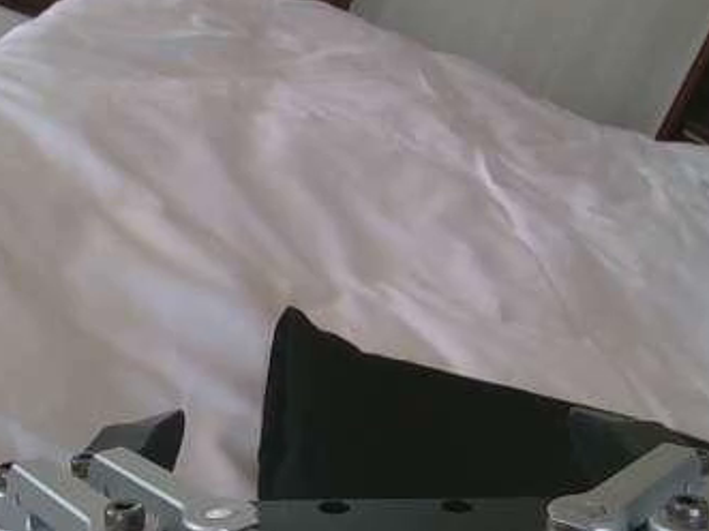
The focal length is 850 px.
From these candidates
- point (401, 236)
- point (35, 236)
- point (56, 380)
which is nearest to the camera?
point (56, 380)

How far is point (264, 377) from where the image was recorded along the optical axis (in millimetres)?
359

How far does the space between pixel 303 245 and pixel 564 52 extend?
3318mm

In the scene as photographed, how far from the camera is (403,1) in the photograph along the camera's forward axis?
11.258 feet

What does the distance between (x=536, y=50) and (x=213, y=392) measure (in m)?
3.466

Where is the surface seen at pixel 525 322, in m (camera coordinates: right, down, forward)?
(0.104, 0.034, 0.519)

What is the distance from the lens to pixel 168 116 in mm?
582

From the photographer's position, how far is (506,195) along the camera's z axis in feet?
2.489

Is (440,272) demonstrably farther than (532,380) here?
Yes

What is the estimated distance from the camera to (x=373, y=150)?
28.36 inches

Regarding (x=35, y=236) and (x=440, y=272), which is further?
(x=440, y=272)

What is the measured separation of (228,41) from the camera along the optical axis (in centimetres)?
92.2

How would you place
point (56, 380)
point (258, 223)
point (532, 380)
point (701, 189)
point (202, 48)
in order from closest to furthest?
point (56, 380) → point (532, 380) → point (258, 223) → point (202, 48) → point (701, 189)

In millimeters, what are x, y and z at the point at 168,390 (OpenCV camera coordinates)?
(-71, 48, 324)

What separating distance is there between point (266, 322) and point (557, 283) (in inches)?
10.81

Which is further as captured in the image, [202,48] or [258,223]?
[202,48]

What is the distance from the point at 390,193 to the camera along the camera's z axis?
64.8 centimetres

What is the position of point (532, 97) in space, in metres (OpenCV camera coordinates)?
(0.321, -0.305, 1.526)

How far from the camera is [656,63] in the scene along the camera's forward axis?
11.890 ft

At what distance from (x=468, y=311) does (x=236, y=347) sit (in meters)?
0.183

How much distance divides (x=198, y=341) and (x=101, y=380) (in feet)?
0.194

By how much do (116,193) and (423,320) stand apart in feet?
0.596

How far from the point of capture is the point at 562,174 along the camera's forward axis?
0.935 meters
